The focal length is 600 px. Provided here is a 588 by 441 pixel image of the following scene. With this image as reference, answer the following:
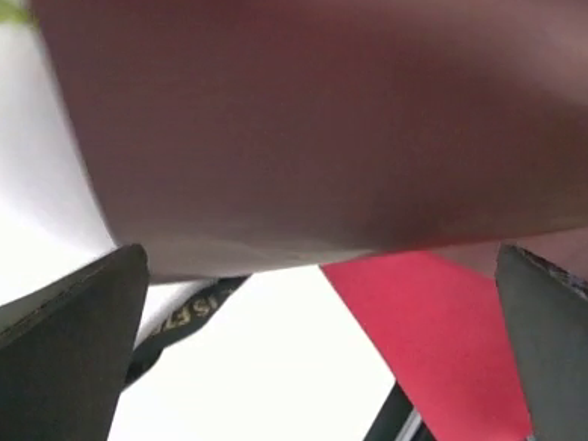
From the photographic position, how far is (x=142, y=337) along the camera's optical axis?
328mm

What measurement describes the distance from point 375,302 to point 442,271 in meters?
0.044

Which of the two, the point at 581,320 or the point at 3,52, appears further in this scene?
the point at 3,52

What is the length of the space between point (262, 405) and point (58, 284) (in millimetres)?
268

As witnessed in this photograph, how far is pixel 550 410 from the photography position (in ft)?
0.364

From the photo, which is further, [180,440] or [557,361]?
[180,440]

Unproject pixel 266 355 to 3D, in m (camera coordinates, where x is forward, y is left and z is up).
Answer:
(0.348, 0.015, -0.077)

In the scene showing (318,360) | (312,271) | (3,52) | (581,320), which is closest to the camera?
(581,320)

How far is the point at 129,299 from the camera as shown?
13.8 cm

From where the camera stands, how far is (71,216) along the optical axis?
0.960 feet

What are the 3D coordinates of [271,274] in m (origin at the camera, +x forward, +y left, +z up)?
(0.328, 0.012, -0.029)

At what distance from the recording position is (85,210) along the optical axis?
293 millimetres

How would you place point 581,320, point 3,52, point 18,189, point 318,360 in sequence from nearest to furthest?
1. point 581,320
2. point 3,52
3. point 18,189
4. point 318,360

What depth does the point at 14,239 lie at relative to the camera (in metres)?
0.292

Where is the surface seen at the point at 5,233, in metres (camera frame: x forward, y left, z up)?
(0.290, 0.137, -0.006)

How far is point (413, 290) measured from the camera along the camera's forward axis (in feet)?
1.149

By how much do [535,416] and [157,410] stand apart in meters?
0.270

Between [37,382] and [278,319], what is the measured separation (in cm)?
24.7

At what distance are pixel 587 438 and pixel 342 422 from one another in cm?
30.0

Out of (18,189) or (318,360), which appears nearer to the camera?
(18,189)

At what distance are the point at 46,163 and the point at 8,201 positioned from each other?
26 millimetres

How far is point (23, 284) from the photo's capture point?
0.991 ft

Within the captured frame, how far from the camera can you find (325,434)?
1.254 ft
